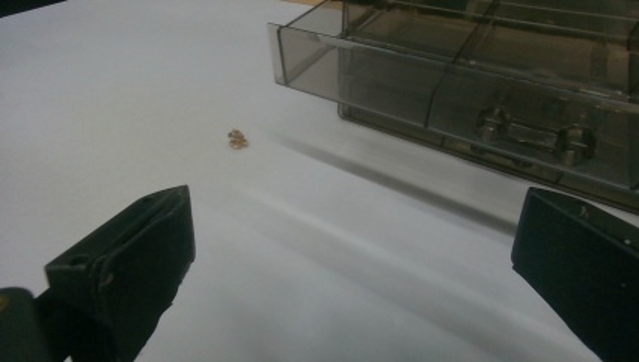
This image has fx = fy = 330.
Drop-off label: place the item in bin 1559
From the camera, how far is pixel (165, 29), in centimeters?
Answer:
Approximately 41.3 centimeters
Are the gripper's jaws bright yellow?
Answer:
No, the gripper's jaws are dark, close to black.
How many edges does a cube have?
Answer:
Twelve
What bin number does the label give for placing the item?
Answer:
1559
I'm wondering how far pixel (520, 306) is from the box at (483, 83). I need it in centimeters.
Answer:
Approximately 10.8 centimeters
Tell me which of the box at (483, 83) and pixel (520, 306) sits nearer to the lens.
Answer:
The box at (483, 83)
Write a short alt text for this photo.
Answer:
Gripper jaws near a clear plastic drawer unit
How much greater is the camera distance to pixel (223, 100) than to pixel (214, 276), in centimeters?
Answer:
Approximately 12.1 centimeters
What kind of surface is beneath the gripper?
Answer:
A plain white surface
